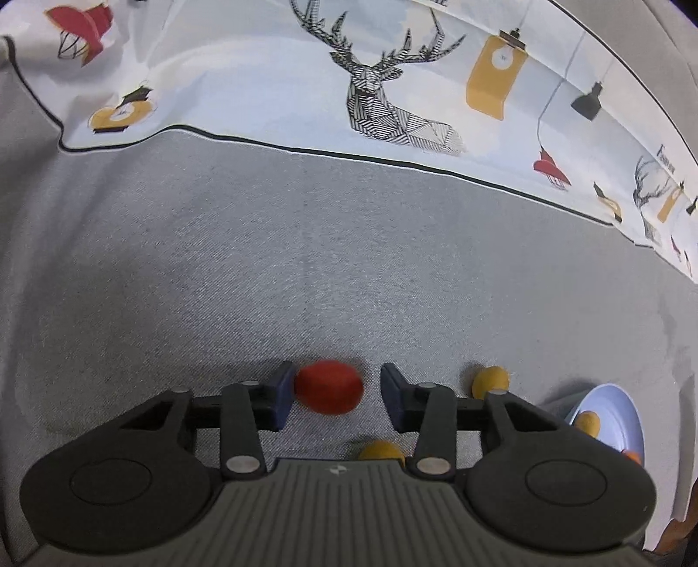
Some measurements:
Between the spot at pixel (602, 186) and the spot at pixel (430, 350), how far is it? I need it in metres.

0.475 m

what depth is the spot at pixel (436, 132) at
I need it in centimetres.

29.1 cm

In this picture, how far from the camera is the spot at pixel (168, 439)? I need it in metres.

0.063 m

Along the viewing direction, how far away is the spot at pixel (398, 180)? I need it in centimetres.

24.7 cm

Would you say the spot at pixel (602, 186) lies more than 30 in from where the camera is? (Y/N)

N

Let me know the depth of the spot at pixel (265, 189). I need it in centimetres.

20.6 cm

